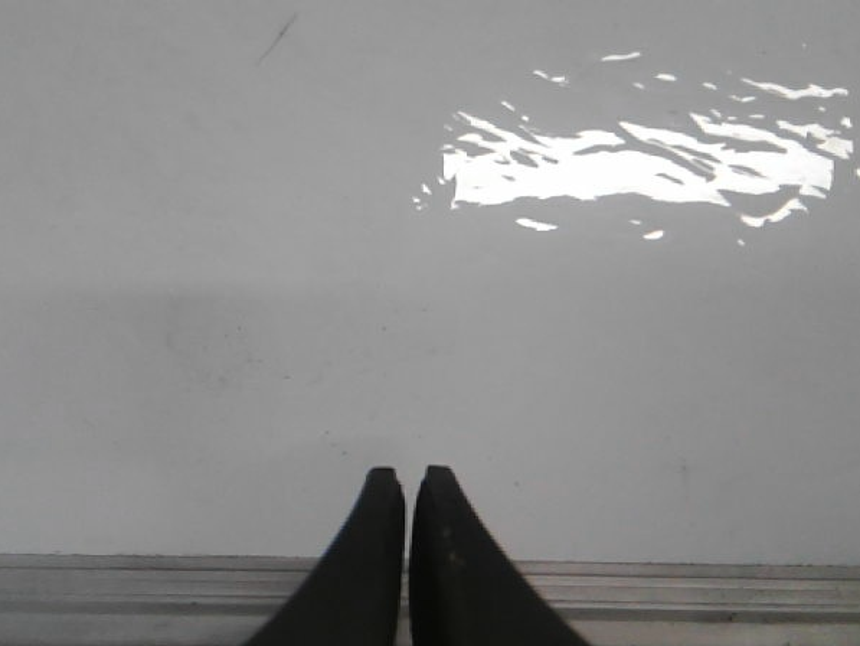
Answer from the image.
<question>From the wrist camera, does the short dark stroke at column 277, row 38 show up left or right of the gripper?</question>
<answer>Looks like left.</answer>
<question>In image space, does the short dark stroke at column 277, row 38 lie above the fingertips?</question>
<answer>Yes.</answer>
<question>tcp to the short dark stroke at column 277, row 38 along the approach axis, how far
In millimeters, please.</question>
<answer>That'd be 109 millimeters.</answer>
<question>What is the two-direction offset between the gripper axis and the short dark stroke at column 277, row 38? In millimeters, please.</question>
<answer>It's 34 millimeters left and 75 millimeters up in the gripper's frame.</answer>
